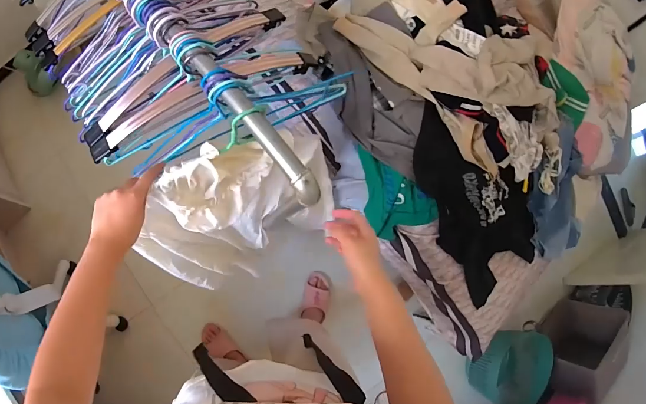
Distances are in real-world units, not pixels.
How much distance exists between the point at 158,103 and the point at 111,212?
0.18m

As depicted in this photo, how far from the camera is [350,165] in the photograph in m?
0.97

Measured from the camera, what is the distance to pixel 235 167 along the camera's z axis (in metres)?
0.55

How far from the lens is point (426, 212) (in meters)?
0.91

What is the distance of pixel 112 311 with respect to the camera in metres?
1.06

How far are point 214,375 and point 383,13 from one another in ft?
2.78

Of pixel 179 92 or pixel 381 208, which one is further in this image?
pixel 381 208

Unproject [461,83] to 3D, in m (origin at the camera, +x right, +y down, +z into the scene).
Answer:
(0.325, -0.266, 0.753)

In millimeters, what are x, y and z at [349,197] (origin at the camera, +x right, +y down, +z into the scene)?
(76, -14, 1024)

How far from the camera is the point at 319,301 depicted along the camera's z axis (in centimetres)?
128.9

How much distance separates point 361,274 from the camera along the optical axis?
466 mm

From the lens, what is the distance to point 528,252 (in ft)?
3.16

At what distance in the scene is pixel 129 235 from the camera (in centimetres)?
42.7

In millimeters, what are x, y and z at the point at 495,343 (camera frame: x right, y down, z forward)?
(683, 504, 1194)

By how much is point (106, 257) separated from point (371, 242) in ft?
1.14

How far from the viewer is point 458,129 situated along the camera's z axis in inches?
32.57

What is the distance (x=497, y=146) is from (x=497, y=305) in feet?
1.34

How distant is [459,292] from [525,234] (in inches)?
10.80

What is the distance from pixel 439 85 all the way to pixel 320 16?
1.095 feet

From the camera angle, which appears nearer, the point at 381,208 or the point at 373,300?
the point at 373,300
